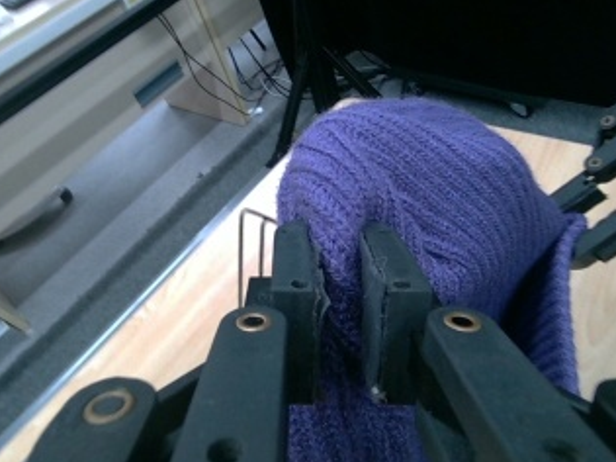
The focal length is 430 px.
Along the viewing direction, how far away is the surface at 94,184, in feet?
Approx. 5.9ft.
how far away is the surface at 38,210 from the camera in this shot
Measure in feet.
Approx. 5.5ft.
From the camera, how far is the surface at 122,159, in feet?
Approx. 6.2ft.
